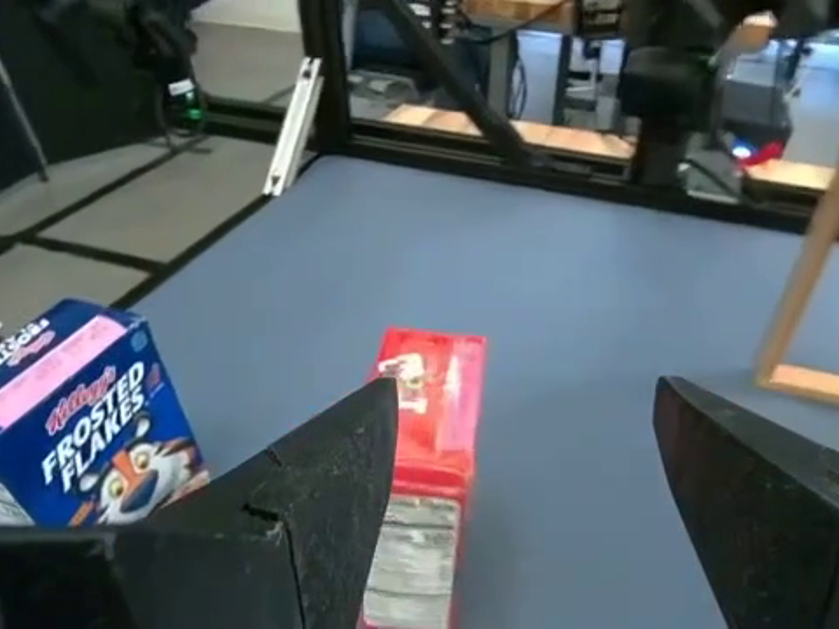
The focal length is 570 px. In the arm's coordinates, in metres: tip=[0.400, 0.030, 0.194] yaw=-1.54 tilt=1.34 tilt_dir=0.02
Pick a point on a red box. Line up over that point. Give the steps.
Red box: pixel (425, 455)
Spot straight below the gripper: below the picture
Offset right in the picture ≈ -0.027 m
Offset up in the picture ≈ 0.046 m
Picture right, in the arm's axes = (cos(yaw), sin(yaw)) = (cos(-1.54), sin(-1.54)) = (0.031, -1.000)
Picture up, in the arm's axes = (-sin(yaw), cos(yaw)) = (1.000, 0.031)
Move = offset right × picture right + offset up × picture up = -0.027 × (0.031, -1.000) + 0.046 × (1.000, 0.031) = (0.045, 0.028) m
Goal = tip + move = (0.400, 0.030) + (0.045, 0.028) = (0.445, 0.058) m
Length of the move = √(0.045² + 0.028²) = 0.053 m
Lined up to begin with (within 0.02 m)? 0.053 ≥ 0.02, so no
